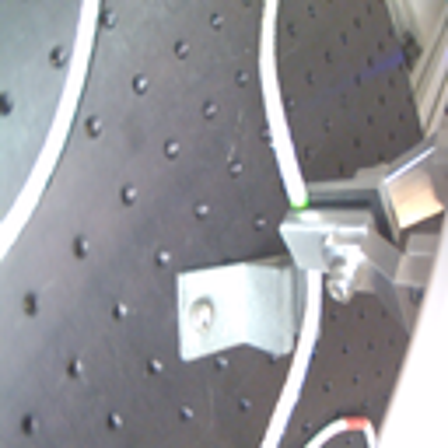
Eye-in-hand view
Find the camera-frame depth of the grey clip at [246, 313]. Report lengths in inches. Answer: About 6.9 in.
